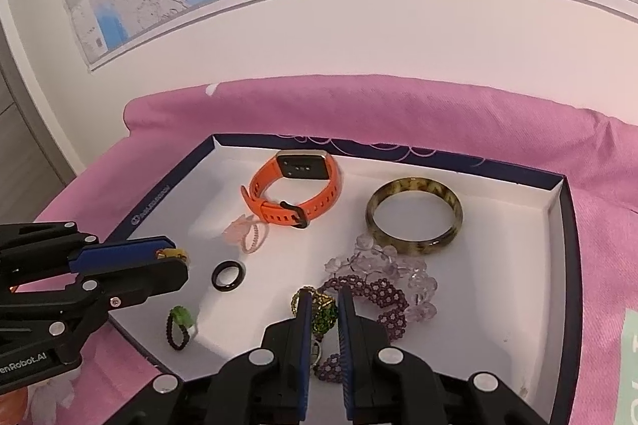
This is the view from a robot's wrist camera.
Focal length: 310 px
Which of the orange watch and the white tray is at the greater distance from the camera? the orange watch
Quick check: width of the orange watch? No need to be exact. Write numbers in words. seven centimetres
